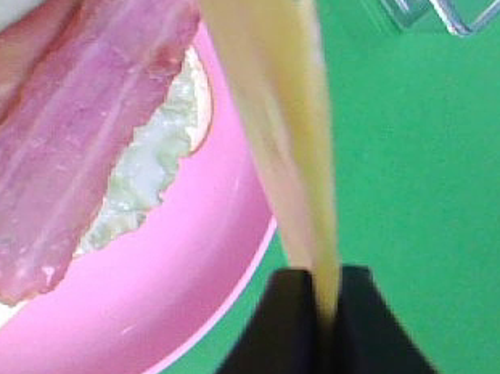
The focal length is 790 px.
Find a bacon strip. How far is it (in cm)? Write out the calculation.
Position in the image: (15, 211)
Opposite edges: (23, 86), (119, 153)
Span in the image = √((119 − 23)² + (153 − 86)²) = 117 px
Physical span ≈ 4.0 cm
Distance from the camera = focal length × physical span / span in the image = 790 × 4.0 / 117 = 27.0 cm
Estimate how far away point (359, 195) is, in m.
0.380
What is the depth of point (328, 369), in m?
0.102
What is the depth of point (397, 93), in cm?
39.7
